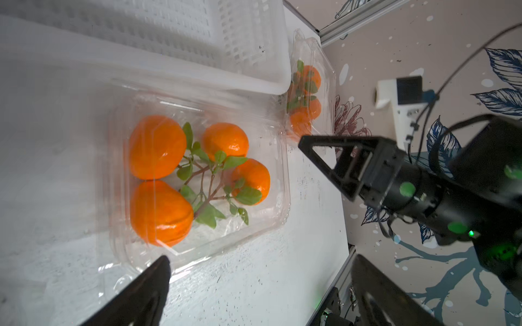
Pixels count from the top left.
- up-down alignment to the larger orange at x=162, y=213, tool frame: Down 2.3 cm
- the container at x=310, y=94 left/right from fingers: Right 11.3 cm
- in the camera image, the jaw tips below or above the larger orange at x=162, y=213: Below
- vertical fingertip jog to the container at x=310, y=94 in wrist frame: Up 2.5 cm
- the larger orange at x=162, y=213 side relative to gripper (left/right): Left
